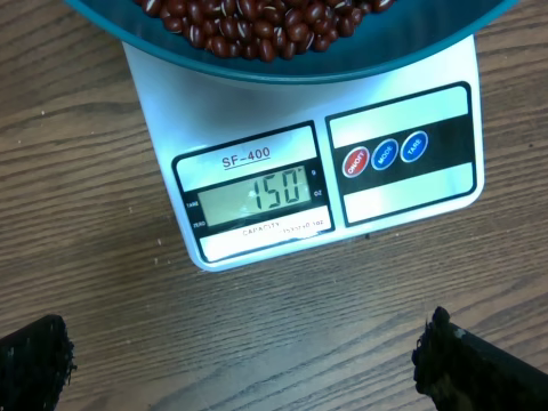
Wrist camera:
To line the tool tip up with the white scale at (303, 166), do you move up or down in the image? Format: JSON -> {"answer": "up"}
What left/right and up/down correction puts the blue bowl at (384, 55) dead ahead of the jaws? (Unit: mm) Format: JSON Count left and down as positive. -> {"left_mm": -36, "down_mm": -65}
Should you shift left or right to be lined up with the white scale? Format: JSON -> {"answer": "right"}
Going 40 mm along the direction the fingers point: short of the white scale still? Format: JSON -> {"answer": true}
In this picture, how far from the camera is the display? (Unit: mm) Format: JSON -> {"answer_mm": 179}
Operator question: is the display to the gripper's left in this view? Format: JSON -> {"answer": false}
